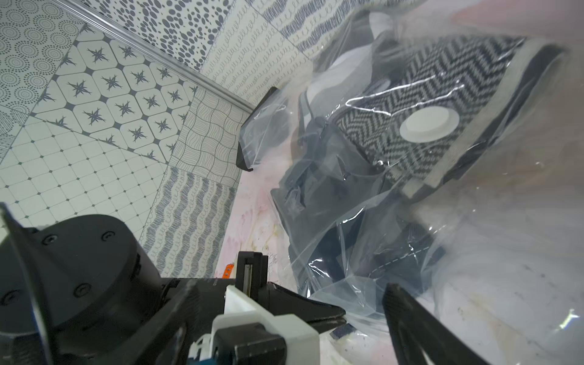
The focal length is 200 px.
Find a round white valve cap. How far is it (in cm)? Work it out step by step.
Pixel: (430, 126)
Edge pixels: (425, 107), (434, 140)
Span in the image = √((434 − 425)² + (140 − 107)²) = 34 px
True span ≈ 4.2 cm
Depth = focal length × true span / span in the image = 200 × 4.2 / 34 = 24.7 cm
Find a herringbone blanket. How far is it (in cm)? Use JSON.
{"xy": [427, 85], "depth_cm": 25.2}
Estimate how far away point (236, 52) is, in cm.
63.4
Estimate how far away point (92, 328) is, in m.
0.108
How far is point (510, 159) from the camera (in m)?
0.215
